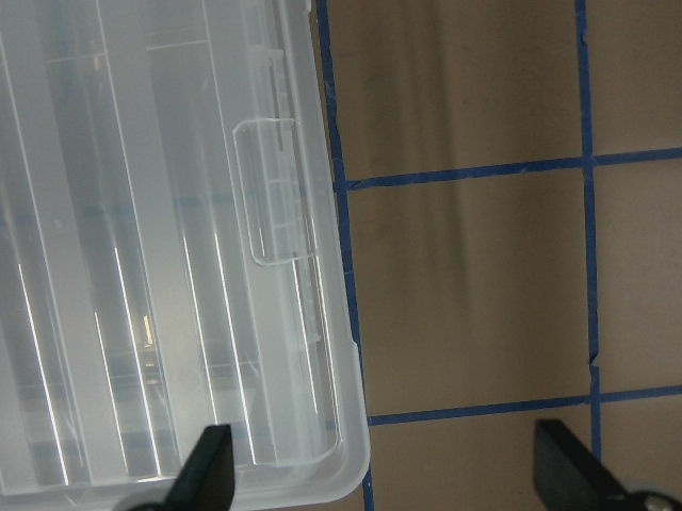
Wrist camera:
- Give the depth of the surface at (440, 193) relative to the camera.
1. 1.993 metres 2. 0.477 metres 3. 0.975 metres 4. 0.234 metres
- 2.
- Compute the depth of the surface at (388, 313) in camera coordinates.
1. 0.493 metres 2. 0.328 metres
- 1.
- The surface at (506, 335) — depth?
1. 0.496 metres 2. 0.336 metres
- 1.
